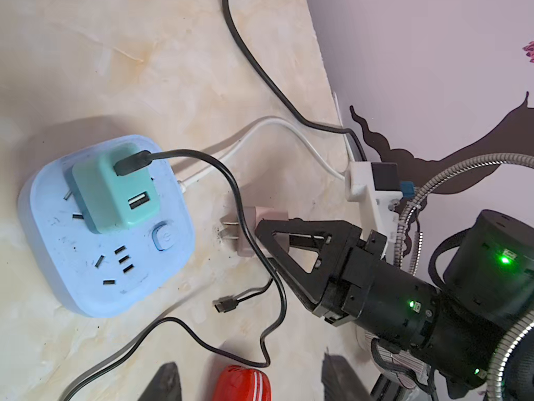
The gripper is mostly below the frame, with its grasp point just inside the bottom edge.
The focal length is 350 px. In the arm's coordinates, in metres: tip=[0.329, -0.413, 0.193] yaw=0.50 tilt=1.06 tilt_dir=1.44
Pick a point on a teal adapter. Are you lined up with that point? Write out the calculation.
Teal adapter: at (112, 193)
Going straight down, the gripper lands at: (35, 343)
Error right in the picture ≈ 0.000 m
Error up in the picture ≈ 0.072 m
Picture right, in the arm's axes = (cos(yaw), sin(yaw)) = (cos(0.50), sin(0.50)) = (0.878, 0.479)
Picture up, in the arm's axes = (-sin(yaw), cos(yaw)) = (-0.479, 0.878)
Move = error right * picture right + error up * picture up = 0.000 * (0.878, 0.479) + 0.072 * (-0.479, 0.878) = (-0.034, 0.063) m
New position = tip + move = (0.329, -0.413) + (-0.034, 0.063) = (0.295, -0.350) m
Length of the move = sqrt((-0.034)^2 + 0.063^2) = 0.072 m
Lined up (within 0.02 m)? 0.072 >= 0.02, so no
